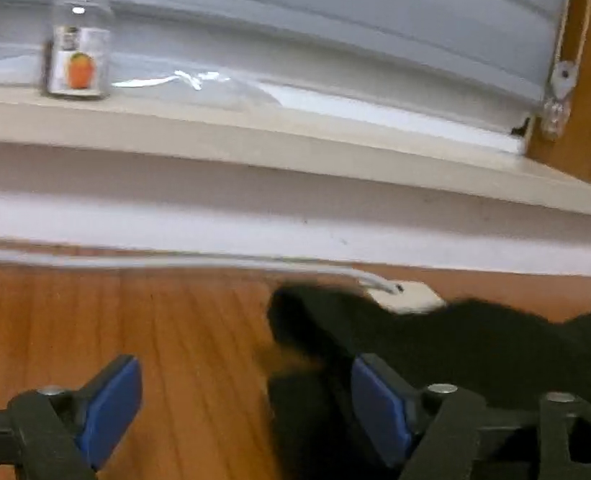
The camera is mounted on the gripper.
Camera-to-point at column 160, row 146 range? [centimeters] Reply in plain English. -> Along the camera's viewing axis, the point at column 160, row 146 is 34.4 centimeters out.
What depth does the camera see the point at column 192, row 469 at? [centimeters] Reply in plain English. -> Along the camera's viewing axis, the point at column 192, row 469 is 21.0 centimeters out.
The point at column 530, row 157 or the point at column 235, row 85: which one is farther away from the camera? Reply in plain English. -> In this photo, of the point at column 530, row 157 and the point at column 235, row 85, the more distant one is the point at column 530, row 157.
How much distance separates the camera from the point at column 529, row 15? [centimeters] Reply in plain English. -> From the lens, the point at column 529, row 15 is about 52.4 centimeters away.
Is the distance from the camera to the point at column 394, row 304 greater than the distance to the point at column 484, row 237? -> no
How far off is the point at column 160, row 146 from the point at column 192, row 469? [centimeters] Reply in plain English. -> In the real scene, the point at column 192, row 469 and the point at column 160, row 146 are separated by 21.2 centimeters, point to point.
